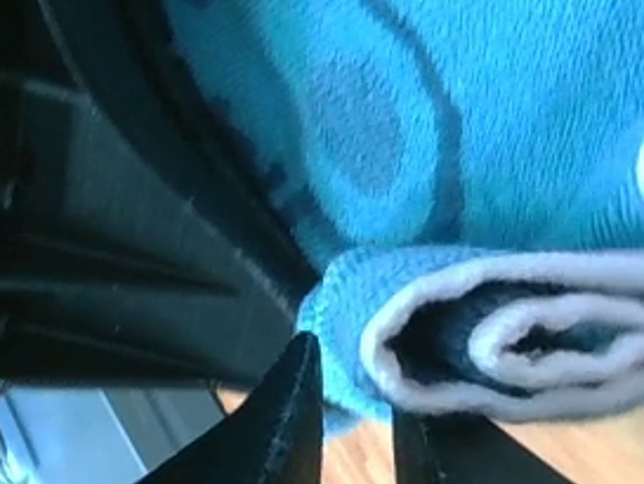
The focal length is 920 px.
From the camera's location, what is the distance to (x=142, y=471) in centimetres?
43.2

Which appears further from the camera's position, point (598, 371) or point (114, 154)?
point (114, 154)

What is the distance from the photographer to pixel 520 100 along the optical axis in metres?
0.13

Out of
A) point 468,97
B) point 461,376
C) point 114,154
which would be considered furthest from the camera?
point 114,154

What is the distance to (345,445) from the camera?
0.25 m

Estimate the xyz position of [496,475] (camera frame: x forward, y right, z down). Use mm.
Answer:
(88, 17, 23)

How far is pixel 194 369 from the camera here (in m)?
0.19

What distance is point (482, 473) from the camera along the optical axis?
0.09 metres

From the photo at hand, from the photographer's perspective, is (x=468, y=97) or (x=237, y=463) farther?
(x=468, y=97)

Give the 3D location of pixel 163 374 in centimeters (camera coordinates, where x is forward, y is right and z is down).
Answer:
(18.7, -3.2, 2.7)

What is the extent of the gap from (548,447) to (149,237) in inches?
3.34

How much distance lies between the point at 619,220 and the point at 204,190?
0.08 meters

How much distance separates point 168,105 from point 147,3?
0.068 ft

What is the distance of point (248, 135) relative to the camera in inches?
7.25

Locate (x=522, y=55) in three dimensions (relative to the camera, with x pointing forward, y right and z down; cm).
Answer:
(12.7, 2.8, -2.6)

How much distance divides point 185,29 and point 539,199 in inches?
3.39

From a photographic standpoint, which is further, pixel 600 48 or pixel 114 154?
pixel 114 154

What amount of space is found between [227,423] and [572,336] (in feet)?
0.14

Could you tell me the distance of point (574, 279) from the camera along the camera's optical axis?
11.1 centimetres

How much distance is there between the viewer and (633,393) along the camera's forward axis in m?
0.11

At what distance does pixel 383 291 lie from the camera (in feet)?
0.38

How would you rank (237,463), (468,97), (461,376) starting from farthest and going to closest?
1. (468,97)
2. (461,376)
3. (237,463)

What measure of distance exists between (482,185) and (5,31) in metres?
0.08
